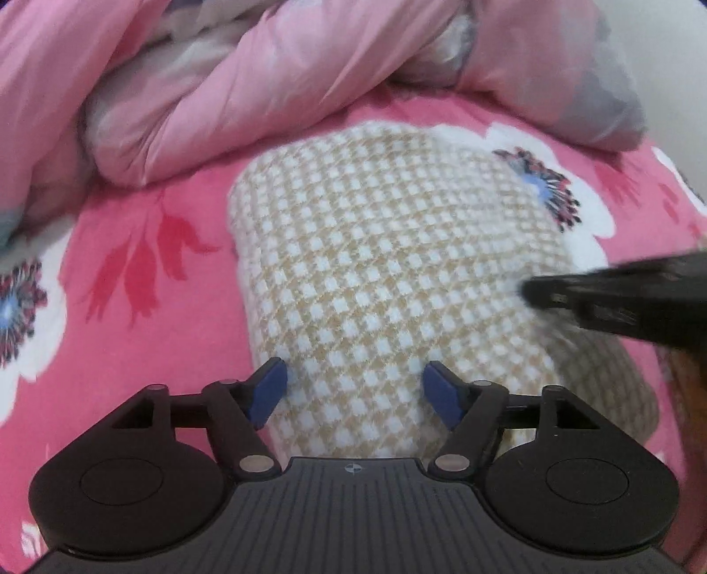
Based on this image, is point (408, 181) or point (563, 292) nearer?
point (563, 292)

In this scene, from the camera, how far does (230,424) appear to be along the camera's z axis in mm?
75

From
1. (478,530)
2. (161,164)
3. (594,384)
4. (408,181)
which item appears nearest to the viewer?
(478,530)

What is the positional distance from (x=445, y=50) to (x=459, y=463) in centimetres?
41.2

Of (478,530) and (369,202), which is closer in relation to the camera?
(478,530)

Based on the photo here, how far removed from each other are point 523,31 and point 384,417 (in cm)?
41.8

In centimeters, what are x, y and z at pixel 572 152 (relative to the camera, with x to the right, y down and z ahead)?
(29.5, -19.1, 35.1)

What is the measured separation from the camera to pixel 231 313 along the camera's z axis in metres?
0.23

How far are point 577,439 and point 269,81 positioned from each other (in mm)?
321

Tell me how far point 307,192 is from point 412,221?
0.207 ft

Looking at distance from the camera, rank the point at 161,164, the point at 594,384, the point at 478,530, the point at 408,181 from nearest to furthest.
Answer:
the point at 478,530
the point at 594,384
the point at 408,181
the point at 161,164

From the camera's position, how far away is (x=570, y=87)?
0.29m

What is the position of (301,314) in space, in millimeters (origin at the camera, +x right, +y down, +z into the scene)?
(-26, 10, 161)

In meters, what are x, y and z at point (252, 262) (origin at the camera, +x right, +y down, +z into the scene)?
(-0.056, -0.017, 0.180)

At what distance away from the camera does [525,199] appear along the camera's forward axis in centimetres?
19.9

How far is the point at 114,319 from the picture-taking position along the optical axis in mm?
222

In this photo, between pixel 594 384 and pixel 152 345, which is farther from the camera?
pixel 152 345

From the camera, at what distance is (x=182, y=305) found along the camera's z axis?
0.23 metres

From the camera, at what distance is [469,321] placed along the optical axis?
0.16 m

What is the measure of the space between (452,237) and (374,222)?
45 mm

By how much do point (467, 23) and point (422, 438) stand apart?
0.42 m

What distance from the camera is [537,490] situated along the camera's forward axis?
0.05m

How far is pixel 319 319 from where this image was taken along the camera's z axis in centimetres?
16.0
